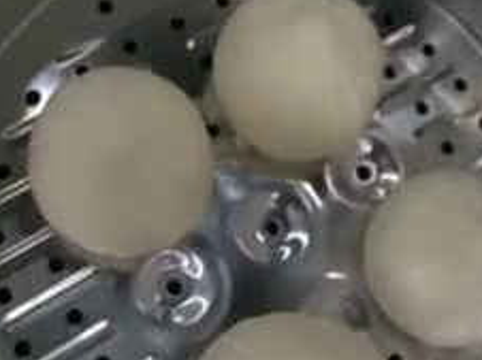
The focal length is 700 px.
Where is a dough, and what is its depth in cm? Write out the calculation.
Position in the image: (118, 156)
Edges: (120, 69), (120, 258)
Apparent size = 258 - 69 = 189 px
Actual size ~ 7.5 cm
Distance = focal length * actual size / apparent size = 700 * 7.5 / 189 = 27.8 cm
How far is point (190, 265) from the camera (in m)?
0.300
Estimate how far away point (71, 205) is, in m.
0.273
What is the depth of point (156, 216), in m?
0.279
